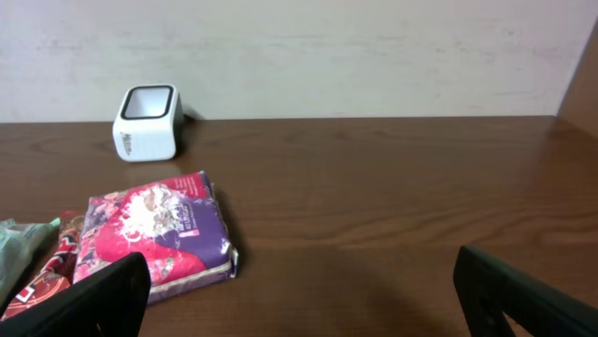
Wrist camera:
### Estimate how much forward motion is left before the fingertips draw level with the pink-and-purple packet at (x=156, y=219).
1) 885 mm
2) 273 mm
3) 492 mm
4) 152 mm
4)

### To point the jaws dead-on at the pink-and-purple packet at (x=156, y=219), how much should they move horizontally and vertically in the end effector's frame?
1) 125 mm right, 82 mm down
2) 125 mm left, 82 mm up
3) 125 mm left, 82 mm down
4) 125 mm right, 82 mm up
3)

